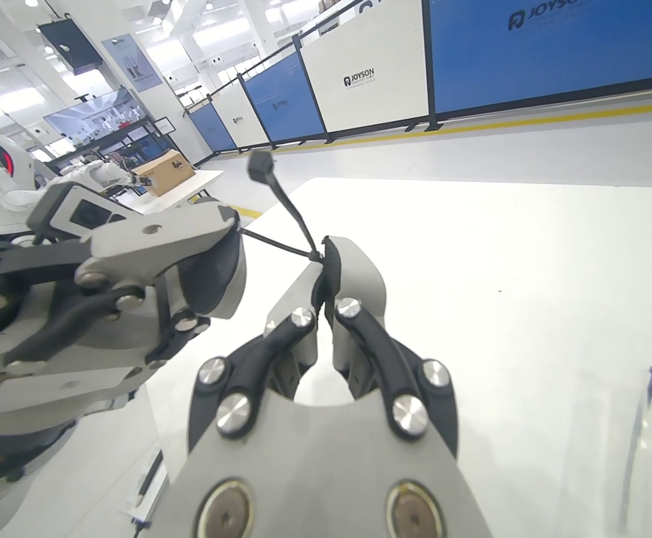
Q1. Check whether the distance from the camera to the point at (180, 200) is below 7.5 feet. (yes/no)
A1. Yes.

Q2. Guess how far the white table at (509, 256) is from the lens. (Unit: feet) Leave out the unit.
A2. 0.9

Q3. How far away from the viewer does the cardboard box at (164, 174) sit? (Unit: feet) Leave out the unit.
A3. 4.8

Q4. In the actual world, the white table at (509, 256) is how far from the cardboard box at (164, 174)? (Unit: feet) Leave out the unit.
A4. 6.0

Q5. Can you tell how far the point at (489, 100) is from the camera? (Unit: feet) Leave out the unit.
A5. 6.0

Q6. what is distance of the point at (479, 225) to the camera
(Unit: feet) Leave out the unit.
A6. 1.1

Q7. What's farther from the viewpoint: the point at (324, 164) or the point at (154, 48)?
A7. point at (154, 48)

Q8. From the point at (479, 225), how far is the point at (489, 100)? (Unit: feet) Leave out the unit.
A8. 7.1

